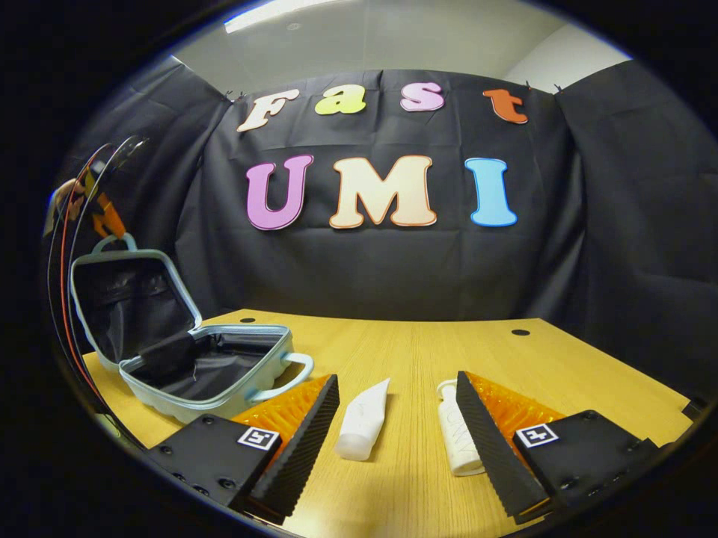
The camera is separated from the surface at column 371, row 182 by 84.0 cm.
The surface at column 280, row 130 has a depth from the camera of 88.4 cm.
From the lens, the surface at column 287, row 303 is about 89.9 cm away.
As the crow flies, the surface at column 418, row 130 to the surface at column 287, row 303 is 96.1 cm.
In the real scene, the surface at column 364, row 251 and the surface at column 280, row 130 are separated by 76.6 cm, point to point.
